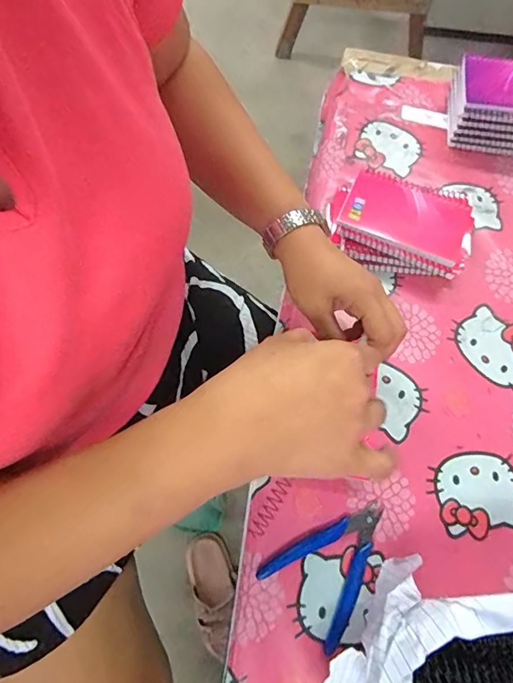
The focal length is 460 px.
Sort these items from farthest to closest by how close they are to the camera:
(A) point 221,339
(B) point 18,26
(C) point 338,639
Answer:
(A) point 221,339
(C) point 338,639
(B) point 18,26

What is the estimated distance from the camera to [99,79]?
23.2cm

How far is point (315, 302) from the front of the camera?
381mm

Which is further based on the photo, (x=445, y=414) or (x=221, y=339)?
(x=221, y=339)

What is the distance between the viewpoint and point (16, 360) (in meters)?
0.22

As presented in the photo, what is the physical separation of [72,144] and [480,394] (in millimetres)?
426

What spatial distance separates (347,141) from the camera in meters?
0.56

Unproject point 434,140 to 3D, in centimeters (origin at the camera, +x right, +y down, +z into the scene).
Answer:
(22.6, -25.7, 57.2)

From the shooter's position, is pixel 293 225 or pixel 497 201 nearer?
pixel 293 225

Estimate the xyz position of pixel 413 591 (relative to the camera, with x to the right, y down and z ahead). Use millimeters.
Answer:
(118, 188, 346)

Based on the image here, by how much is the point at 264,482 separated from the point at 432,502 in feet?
0.52

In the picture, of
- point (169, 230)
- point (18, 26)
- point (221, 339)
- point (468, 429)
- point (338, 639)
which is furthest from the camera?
point (221, 339)

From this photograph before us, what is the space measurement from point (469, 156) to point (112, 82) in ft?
1.59

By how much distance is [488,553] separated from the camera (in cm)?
41.0

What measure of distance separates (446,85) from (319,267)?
16.22 inches

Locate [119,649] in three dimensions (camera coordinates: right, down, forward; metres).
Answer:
(-0.145, 0.326, 0.494)

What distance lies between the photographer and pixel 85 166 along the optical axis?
235mm

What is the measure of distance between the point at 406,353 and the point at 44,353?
1.183ft

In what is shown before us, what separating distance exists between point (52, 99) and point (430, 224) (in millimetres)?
401

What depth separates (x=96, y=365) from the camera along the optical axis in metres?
0.28

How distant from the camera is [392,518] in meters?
0.42

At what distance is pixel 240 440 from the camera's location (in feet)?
0.81

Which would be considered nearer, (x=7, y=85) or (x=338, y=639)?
(x=7, y=85)
